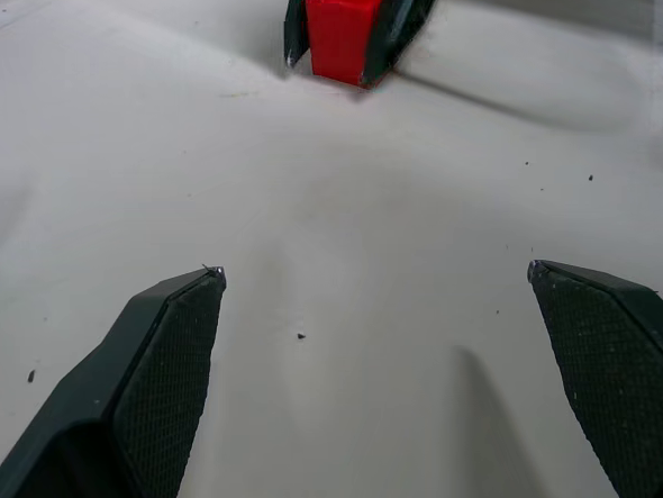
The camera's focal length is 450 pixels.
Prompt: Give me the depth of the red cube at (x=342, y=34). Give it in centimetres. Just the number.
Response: 19.1

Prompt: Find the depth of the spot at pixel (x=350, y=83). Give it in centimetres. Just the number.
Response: 20.8

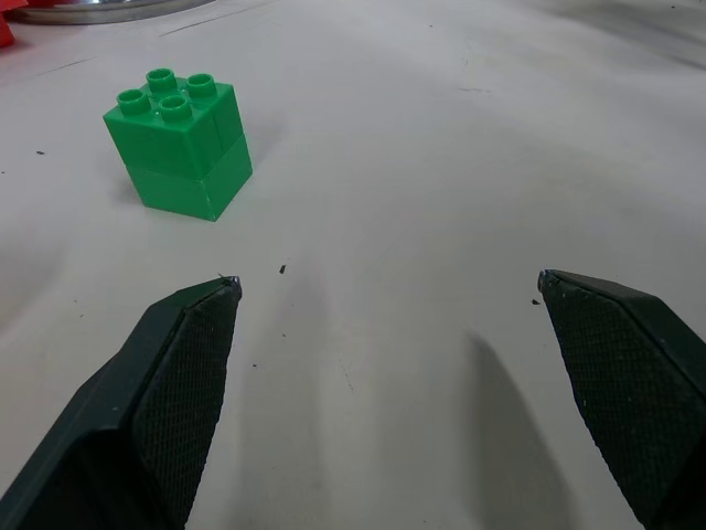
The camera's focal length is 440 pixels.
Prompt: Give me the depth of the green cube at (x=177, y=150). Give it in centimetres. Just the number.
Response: 14.4

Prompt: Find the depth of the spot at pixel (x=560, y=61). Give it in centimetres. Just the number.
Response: 25.1

